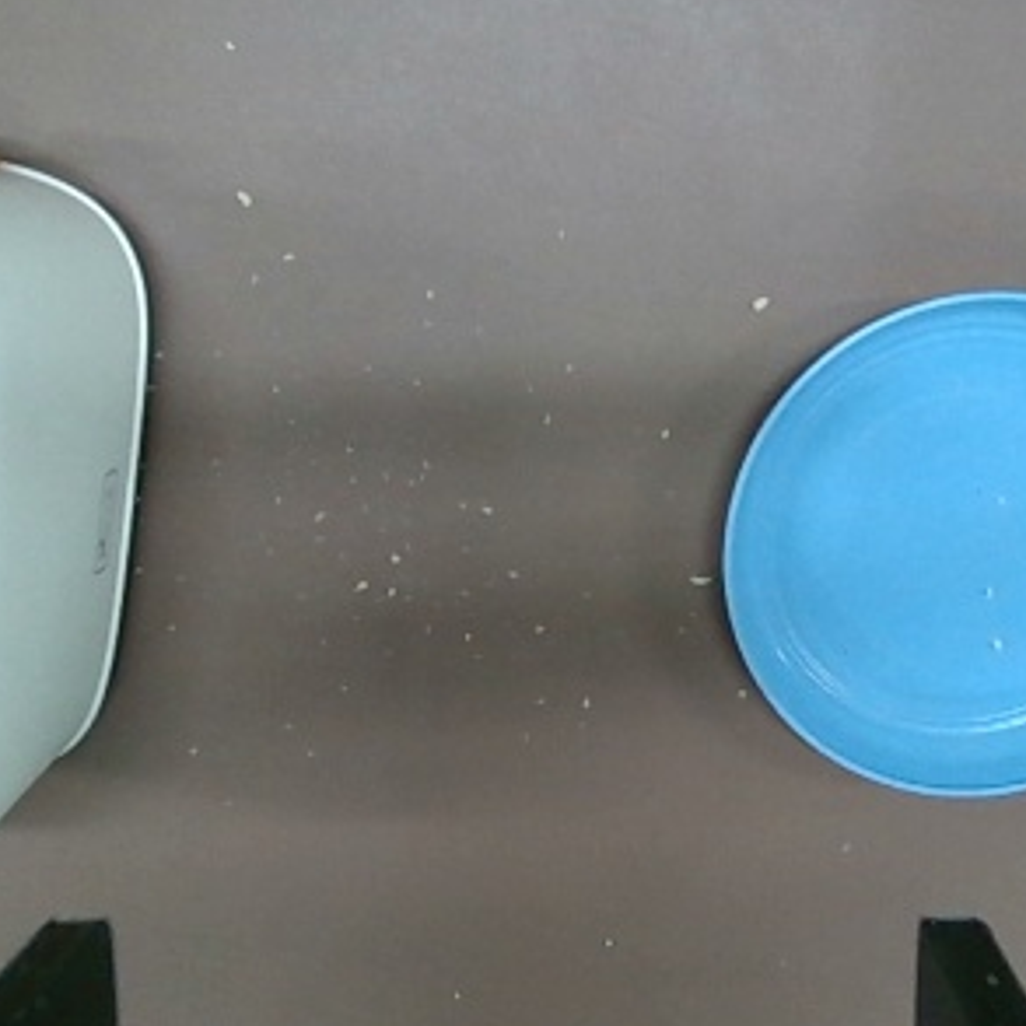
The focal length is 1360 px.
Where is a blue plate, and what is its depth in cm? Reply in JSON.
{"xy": [989, 505], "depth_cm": 53.3}
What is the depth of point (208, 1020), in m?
0.571
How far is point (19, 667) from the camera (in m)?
0.419
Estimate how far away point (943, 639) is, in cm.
54.2
